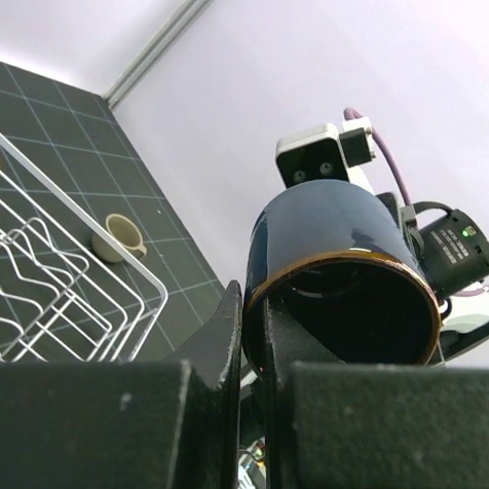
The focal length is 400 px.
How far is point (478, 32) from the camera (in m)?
0.704
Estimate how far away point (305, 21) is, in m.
0.815
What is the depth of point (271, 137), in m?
0.867
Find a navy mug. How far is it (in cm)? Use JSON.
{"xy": [329, 252], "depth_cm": 11.7}
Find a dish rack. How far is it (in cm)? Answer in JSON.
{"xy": [21, 293], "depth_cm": 47.9}
